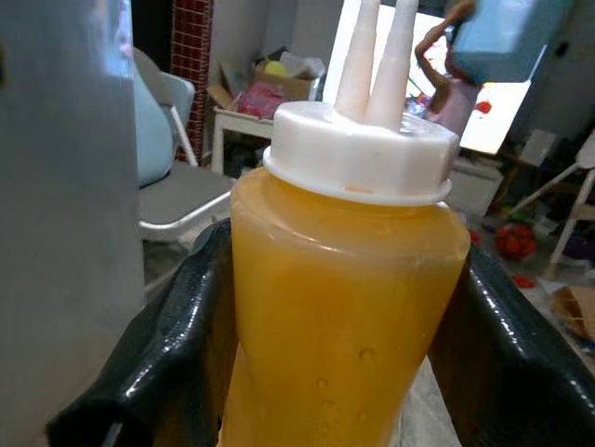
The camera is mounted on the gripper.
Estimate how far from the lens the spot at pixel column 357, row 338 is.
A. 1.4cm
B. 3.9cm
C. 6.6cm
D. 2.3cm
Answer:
C. 6.6cm
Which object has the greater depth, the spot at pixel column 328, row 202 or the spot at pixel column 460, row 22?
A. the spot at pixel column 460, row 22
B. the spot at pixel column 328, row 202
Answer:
A. the spot at pixel column 460, row 22
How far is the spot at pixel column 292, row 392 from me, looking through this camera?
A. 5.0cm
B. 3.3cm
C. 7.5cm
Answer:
C. 7.5cm
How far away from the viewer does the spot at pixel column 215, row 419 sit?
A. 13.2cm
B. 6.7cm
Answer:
B. 6.7cm
